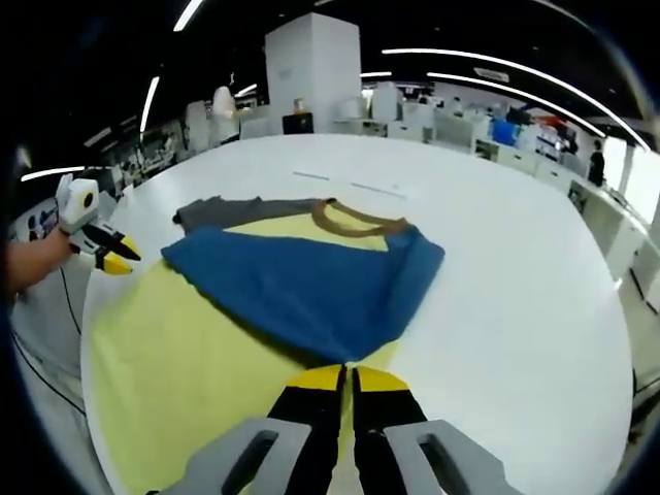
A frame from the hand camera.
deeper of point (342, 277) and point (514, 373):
point (342, 277)
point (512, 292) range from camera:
17 centimetres
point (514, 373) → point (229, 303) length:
25 centimetres
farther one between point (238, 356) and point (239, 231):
point (239, 231)
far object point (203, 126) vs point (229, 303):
point (203, 126)
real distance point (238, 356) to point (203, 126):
607 centimetres
